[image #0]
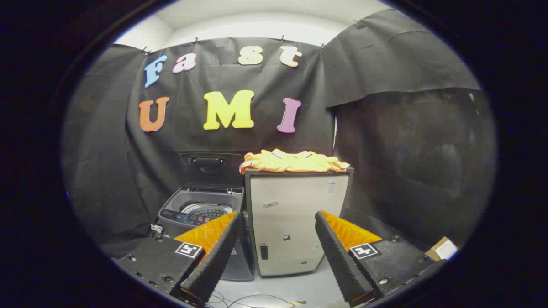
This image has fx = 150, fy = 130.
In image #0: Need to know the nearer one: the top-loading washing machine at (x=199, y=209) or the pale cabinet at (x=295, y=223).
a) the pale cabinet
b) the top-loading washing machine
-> a
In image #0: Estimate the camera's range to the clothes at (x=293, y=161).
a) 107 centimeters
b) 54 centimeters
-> b
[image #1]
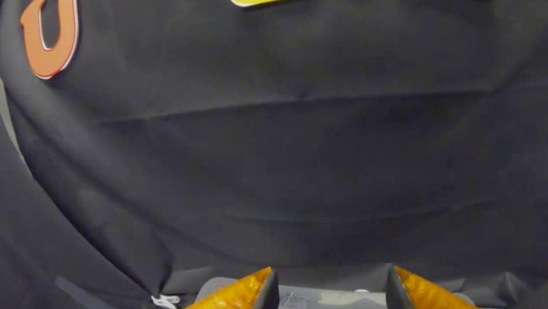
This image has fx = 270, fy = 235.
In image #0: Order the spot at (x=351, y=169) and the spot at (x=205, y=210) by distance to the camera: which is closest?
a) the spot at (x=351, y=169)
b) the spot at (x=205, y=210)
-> a
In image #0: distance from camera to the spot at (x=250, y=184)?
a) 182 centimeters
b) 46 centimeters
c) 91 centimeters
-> b
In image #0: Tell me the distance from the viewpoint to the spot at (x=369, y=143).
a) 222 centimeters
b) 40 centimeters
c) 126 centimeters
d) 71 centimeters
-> d
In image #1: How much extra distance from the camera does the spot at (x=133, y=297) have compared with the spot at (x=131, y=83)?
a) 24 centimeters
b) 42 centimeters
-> b
